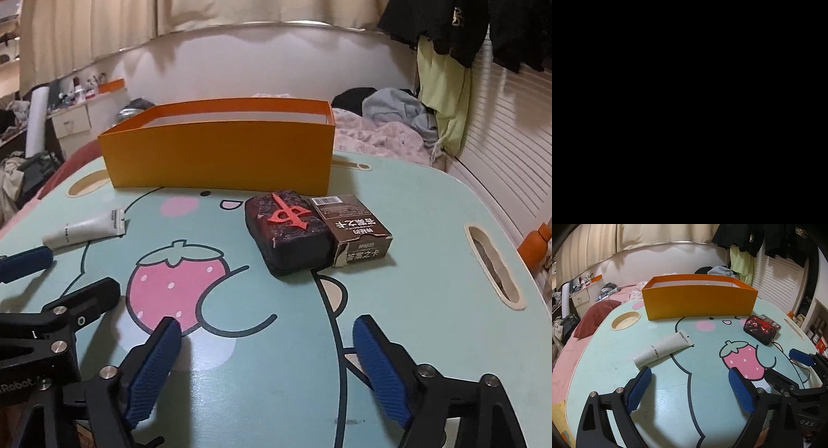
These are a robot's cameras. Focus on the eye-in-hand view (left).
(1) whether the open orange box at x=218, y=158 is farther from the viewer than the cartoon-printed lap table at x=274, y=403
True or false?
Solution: True
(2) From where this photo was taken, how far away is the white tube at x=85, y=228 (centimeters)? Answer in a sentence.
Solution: The camera is separated from the white tube at x=85, y=228 by 16.5 centimeters.
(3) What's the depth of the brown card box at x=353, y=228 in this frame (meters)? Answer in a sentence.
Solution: The z-distance from the camera to the brown card box at x=353, y=228 is 0.150 meters.
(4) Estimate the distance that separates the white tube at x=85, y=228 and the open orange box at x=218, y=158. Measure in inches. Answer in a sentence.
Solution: In the real scene, the white tube at x=85, y=228 and the open orange box at x=218, y=158 are separated by 5.1 inches, point to point.
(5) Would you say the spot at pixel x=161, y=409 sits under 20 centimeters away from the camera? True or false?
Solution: True
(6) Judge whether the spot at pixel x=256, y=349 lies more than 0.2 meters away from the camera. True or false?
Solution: False
